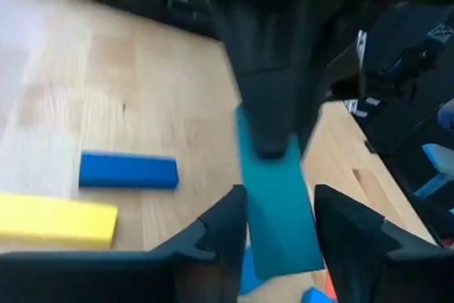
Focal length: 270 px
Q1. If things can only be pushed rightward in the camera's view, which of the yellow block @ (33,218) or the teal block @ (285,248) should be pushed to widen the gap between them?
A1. the teal block

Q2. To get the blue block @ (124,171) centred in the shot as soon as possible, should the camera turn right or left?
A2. left

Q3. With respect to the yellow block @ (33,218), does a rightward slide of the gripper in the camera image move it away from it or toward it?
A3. away from it

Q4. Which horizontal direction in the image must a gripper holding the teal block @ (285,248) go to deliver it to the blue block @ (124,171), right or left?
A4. left

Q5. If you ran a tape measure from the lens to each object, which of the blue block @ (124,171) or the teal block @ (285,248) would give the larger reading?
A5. the blue block

